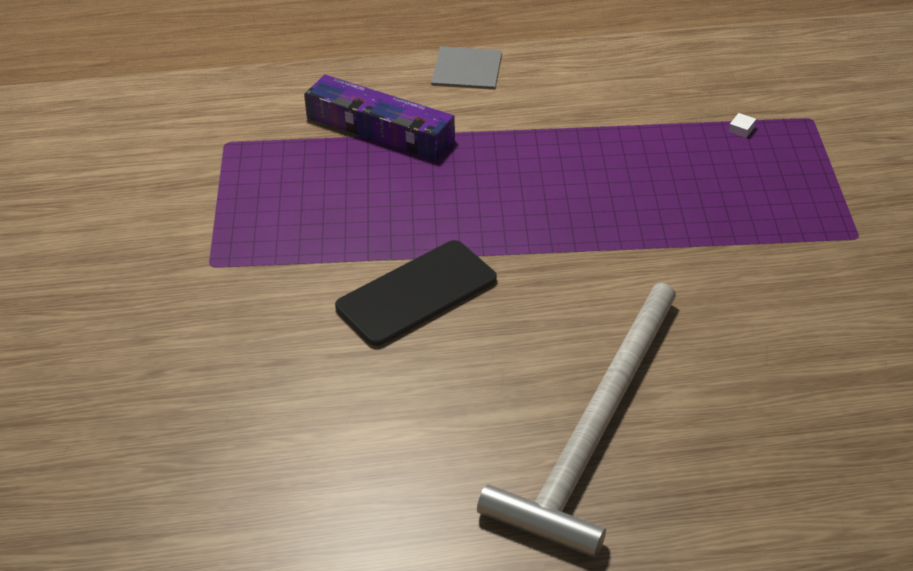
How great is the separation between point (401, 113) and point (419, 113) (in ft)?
0.070

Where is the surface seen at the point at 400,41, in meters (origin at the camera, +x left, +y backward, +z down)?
(0.129, -3.129, -0.562)

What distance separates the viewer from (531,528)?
45.69 inches

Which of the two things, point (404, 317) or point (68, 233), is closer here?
point (404, 317)

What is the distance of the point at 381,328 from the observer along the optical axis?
1.346m

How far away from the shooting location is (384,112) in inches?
61.28

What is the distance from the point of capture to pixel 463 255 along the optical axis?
1422 millimetres

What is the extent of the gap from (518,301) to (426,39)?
1850mm

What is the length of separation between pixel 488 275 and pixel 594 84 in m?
0.372

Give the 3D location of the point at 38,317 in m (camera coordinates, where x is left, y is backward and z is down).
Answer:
(0.425, -1.378, 0.032)

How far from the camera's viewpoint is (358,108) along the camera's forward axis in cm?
156.2

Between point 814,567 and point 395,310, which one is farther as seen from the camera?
point 395,310

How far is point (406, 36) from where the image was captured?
314.3 centimetres

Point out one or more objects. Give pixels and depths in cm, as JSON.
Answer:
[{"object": "box", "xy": [380, 117], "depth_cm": 155.0}, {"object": "tile", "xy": [466, 68], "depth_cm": 167.5}]

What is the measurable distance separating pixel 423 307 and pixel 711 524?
36.6 cm

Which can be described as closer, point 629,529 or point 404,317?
point 629,529

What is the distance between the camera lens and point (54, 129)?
1.605 meters

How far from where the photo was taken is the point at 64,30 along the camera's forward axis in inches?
125.41
